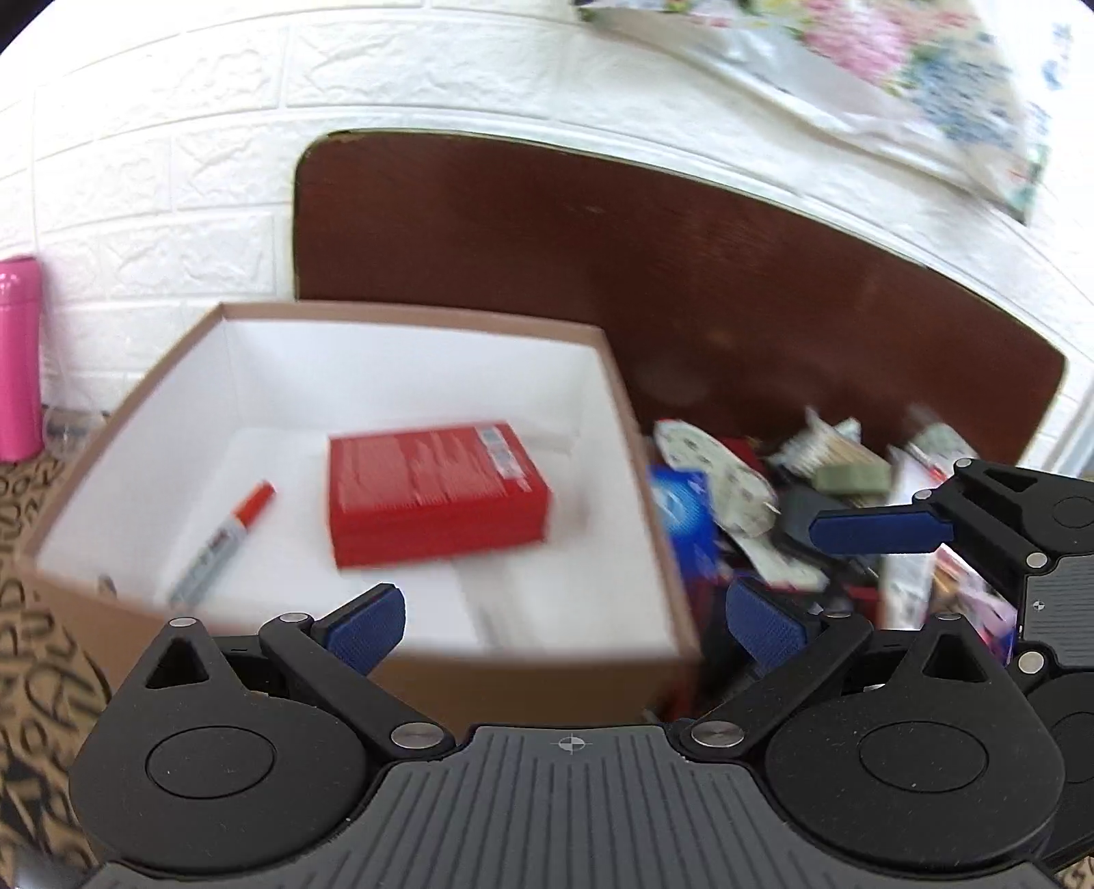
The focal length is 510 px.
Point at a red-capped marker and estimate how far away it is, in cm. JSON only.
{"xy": [222, 547], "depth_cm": 28.8}
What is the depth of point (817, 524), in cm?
18.4
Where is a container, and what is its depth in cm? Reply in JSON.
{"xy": [612, 385], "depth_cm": 31.8}
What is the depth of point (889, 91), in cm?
24.2
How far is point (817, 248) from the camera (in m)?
0.34
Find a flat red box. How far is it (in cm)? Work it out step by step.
Location: (437, 492)
Edge pixels: (328, 504), (546, 484)
Size in the image = √((546 − 328)² + (504 − 484)²) = 219 px
True size ≈ 13.7 cm
Distance from the camera = focal length × true size / size in the image = 510 × 13.7 / 219 = 31.9 cm
